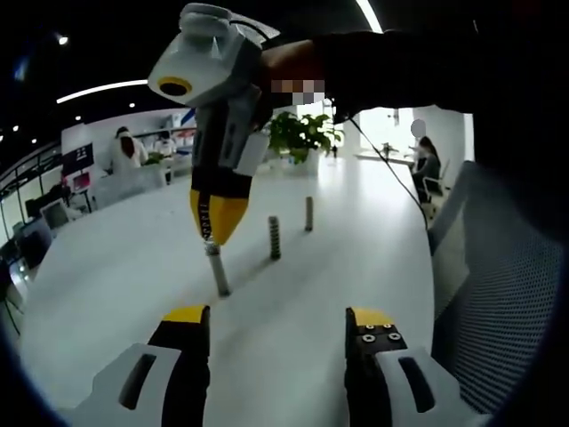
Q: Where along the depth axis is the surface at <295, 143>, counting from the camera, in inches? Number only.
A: 33.6
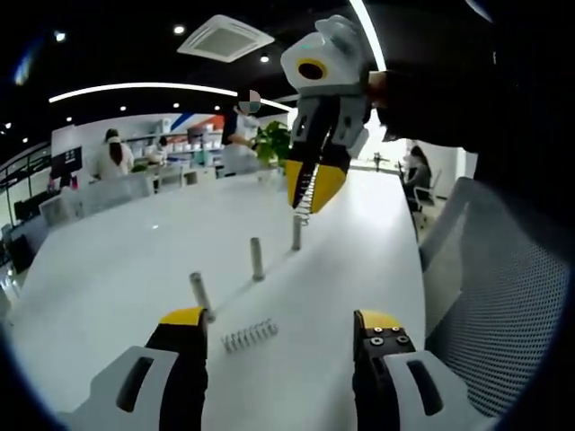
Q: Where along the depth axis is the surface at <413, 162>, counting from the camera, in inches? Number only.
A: 109.9
